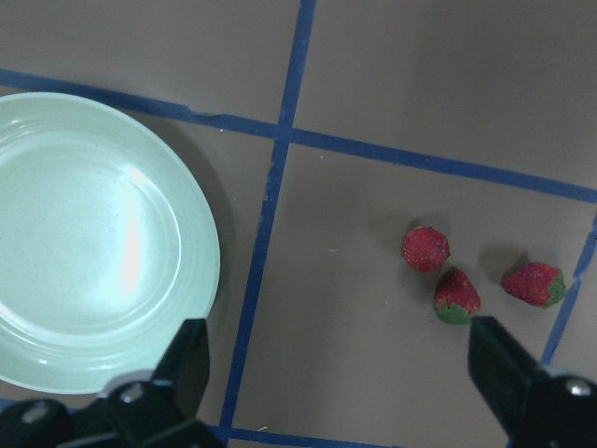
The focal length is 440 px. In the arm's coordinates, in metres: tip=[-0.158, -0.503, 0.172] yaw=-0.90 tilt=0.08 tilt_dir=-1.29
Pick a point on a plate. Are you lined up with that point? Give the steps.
Plate: at (110, 247)
Spot straight below the gripper: (310, 228)
Error right in the image ≈ -0.133 m
Error up in the image ≈ -0.007 m
Image right, in the arm's axes = (cos(yaw), sin(yaw)) = (cos(-0.90), sin(-0.90)) = (0.622, -0.783)
Image up, in the arm's axes = (-sin(yaw), cos(yaw)) = (0.783, 0.622)
Move = error right × image right + error up × image up = -0.133 × (0.622, -0.783) + (-0.007) × (0.783, 0.622) = (-0.088, 0.100) m
Goal = tip + move = (-0.158, -0.503) + (-0.088, 0.100) = (-0.246, -0.403) m
Distance to move = √((-0.088)² + 0.100²) = 0.133 m
Lined up (within 0.02 m)? 0.133 ≥ 0.02, so no
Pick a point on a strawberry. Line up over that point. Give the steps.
Strawberry: at (537, 284)
Spot straight below the gripper: (310, 228)
Error right in the image ≈ 0.154 m
Error up in the image ≈ -0.038 m
Image right, in the arm's axes = (cos(yaw), sin(yaw)) = (cos(-0.90), sin(-0.90)) = (0.622, -0.783)
Image up, in the arm's axes = (-sin(yaw), cos(yaw)) = (0.783, 0.622)
Move = error right × image right + error up × image up = 0.154 × (0.622, -0.783) + (-0.038) × (0.783, 0.622) = (0.066, -0.144) m
Goal = tip + move = (-0.158, -0.503) + (0.066, -0.144) = (-0.092, -0.647) m
Distance to move = √(0.066² + (-0.144)²) = 0.158 m
Lined up already (within 0.02 m)? 0.158 ≥ 0.02, so no
